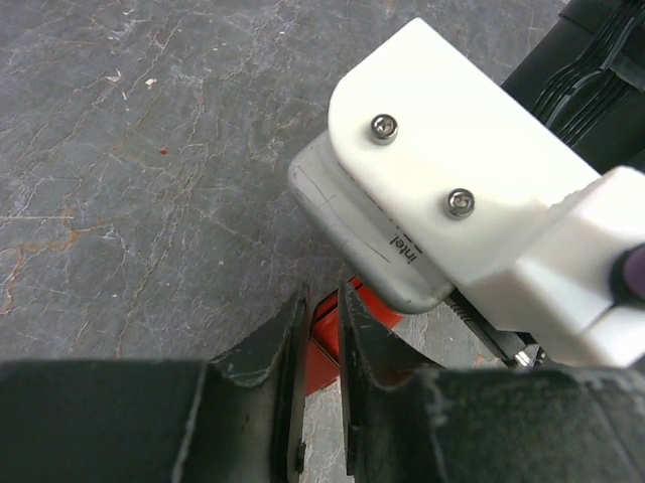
Give the depth of the surface at (x=95, y=198) relative to the camera. In inches, please. Roughly is fine. -> 10
Relative to the camera, is the surface at (x=268, y=147) farther off than the surface at (x=484, y=172)? -> Yes
What depth does the camera see the surface at (x=467, y=168) at, in inches? Roughly is fine. -> 3
